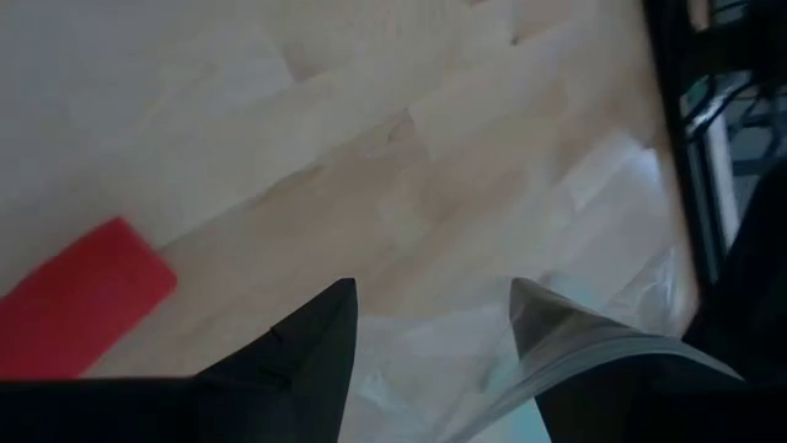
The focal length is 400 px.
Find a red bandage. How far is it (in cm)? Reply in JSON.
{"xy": [80, 302], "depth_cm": 17.6}
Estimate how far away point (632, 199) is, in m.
0.472
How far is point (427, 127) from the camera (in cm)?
29.0
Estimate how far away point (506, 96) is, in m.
0.336
